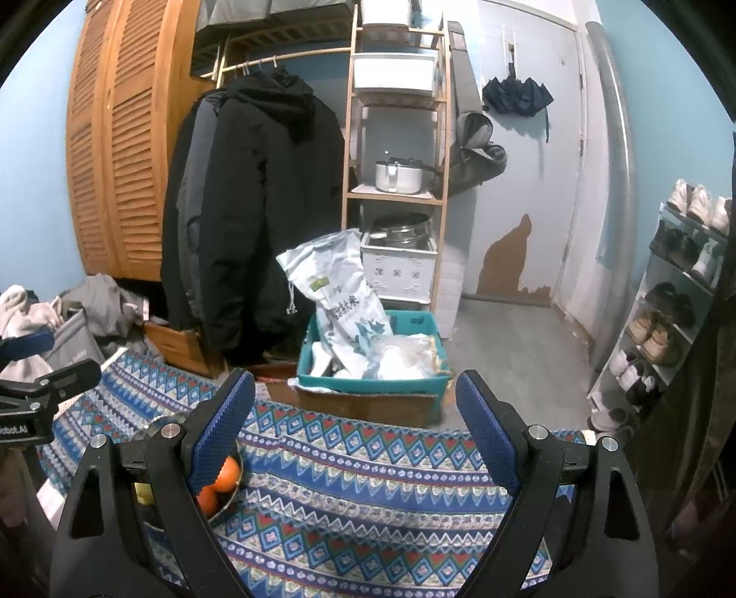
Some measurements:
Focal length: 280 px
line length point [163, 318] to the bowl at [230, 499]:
100 centimeters
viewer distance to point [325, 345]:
71 centimeters
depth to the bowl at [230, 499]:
28 centimeters
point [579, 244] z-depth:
131 centimeters
